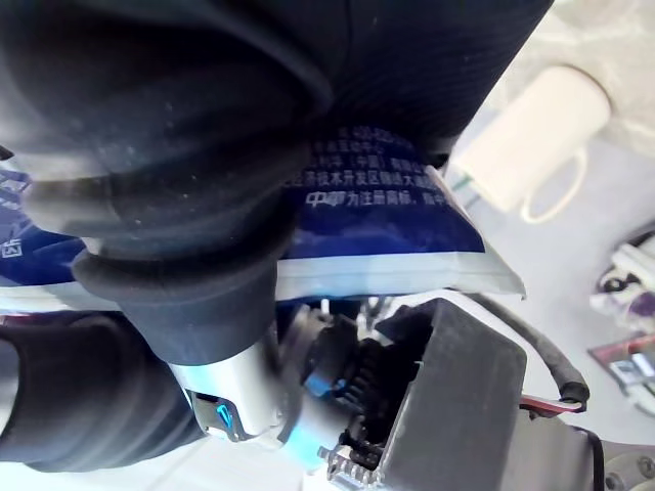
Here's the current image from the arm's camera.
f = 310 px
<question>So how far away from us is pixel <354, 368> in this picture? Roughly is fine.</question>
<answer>Roughly 14 cm</answer>
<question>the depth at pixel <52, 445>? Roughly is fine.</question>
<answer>Roughly 12 cm</answer>
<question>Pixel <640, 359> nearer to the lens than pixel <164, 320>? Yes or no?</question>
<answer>No</answer>
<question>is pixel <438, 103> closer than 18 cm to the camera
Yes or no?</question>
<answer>Yes</answer>
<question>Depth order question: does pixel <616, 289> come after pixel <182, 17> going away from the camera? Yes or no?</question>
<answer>Yes</answer>
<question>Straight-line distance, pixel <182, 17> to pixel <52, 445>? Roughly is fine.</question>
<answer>Roughly 16 cm</answer>
